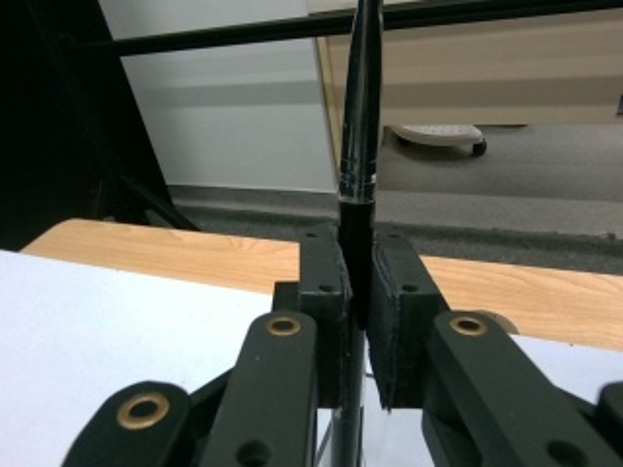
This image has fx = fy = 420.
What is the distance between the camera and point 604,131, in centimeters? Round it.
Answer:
around 172 cm
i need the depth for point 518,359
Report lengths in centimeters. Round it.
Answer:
around 6 cm
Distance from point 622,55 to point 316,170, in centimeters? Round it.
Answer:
around 91 cm
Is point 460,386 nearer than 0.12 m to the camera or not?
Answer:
yes
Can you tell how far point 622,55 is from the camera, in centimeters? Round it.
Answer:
around 101 cm
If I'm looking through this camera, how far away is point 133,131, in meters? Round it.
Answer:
around 1.40 m
